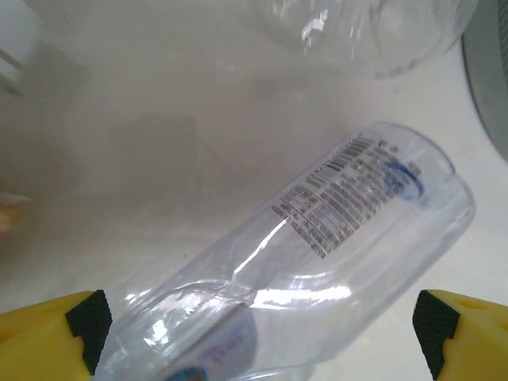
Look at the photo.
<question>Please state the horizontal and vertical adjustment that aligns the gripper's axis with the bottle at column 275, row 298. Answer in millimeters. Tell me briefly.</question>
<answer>Shift 7 mm right and 27 mm down.</answer>
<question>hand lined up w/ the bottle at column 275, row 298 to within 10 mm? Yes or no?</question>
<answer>no</answer>
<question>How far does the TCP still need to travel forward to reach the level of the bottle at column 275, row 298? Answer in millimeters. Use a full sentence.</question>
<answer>The forward distance from the fingertips along the tool axis to the bottle at column 275, row 298 is 30 mm.</answer>
